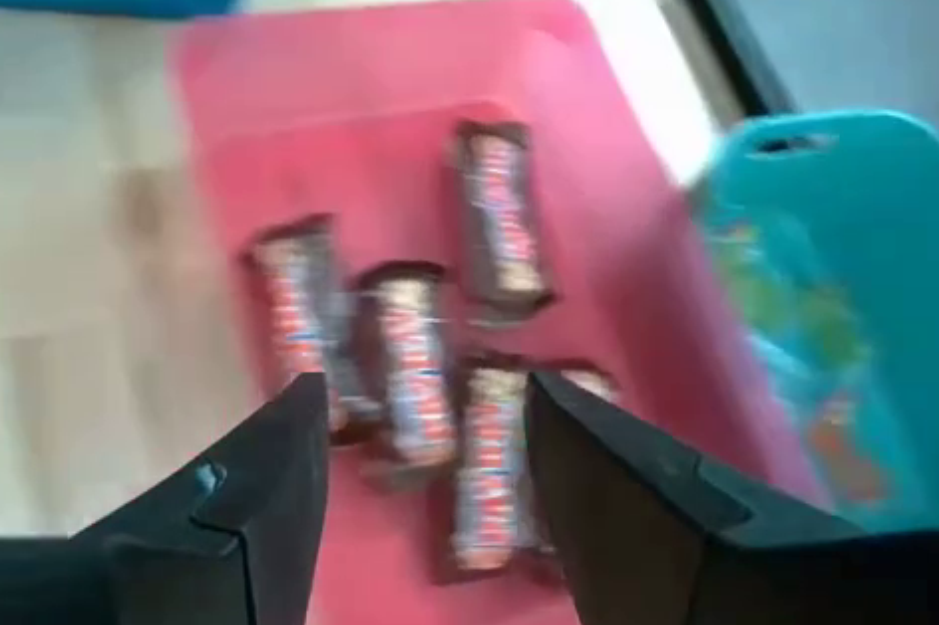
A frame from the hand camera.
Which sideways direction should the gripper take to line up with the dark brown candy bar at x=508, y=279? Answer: right
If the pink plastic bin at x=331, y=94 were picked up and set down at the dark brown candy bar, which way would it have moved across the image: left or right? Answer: right
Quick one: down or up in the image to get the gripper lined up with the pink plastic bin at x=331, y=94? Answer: up
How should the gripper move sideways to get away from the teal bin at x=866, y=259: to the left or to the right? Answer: left
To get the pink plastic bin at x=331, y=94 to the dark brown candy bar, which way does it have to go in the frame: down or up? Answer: down
